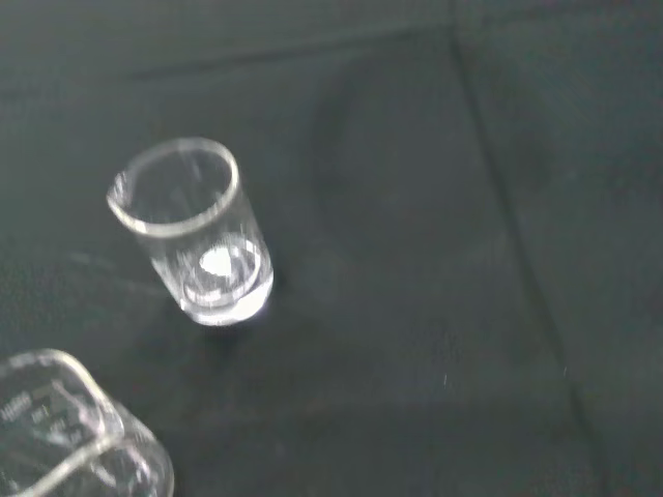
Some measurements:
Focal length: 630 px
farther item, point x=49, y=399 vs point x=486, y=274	Point x=486, y=274.
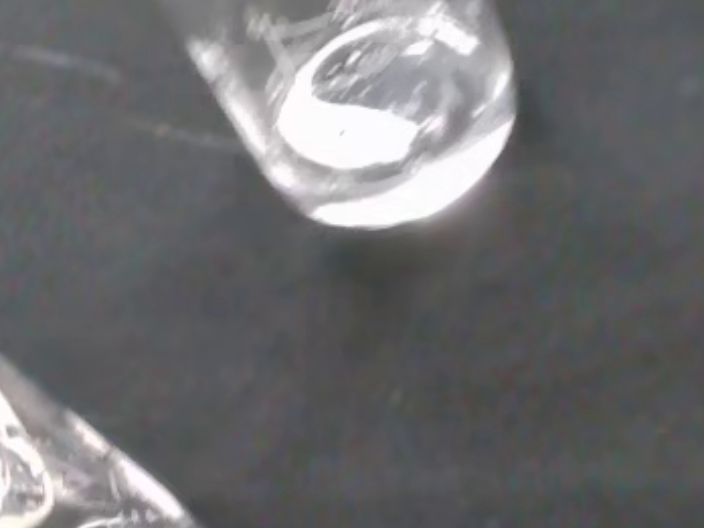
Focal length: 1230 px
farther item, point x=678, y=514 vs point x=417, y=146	Point x=417, y=146.
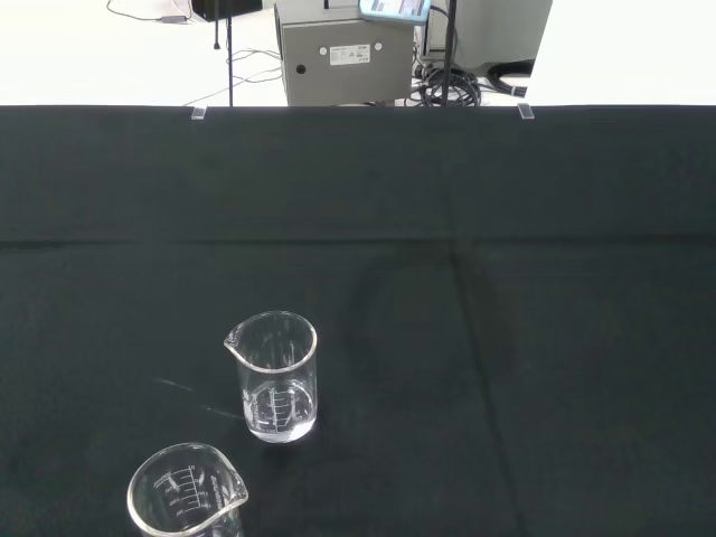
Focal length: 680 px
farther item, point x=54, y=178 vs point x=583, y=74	Point x=583, y=74.
